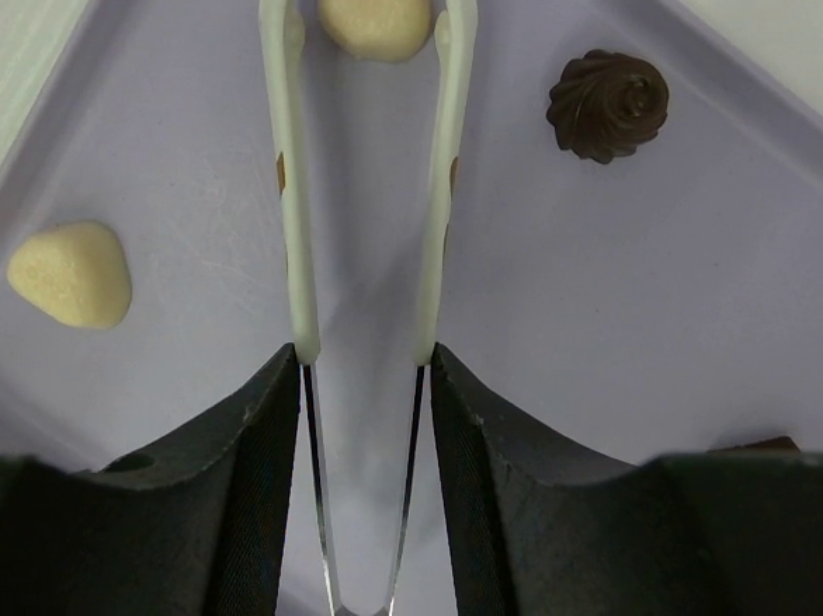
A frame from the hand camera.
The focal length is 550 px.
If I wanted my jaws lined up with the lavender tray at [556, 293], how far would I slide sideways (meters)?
right by 0.06 m

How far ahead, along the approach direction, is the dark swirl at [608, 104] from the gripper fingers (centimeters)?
approx. 4 cm

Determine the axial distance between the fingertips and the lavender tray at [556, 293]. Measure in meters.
approx. 0.02 m

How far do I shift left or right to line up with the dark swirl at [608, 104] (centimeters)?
right by 6 cm

